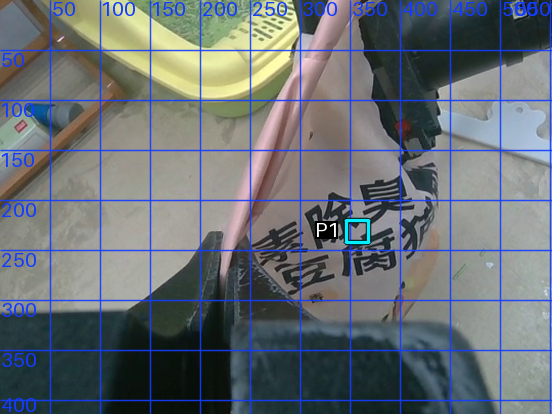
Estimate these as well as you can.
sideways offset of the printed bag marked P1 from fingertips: 2.2 in right
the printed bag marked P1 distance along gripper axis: 0.7 in
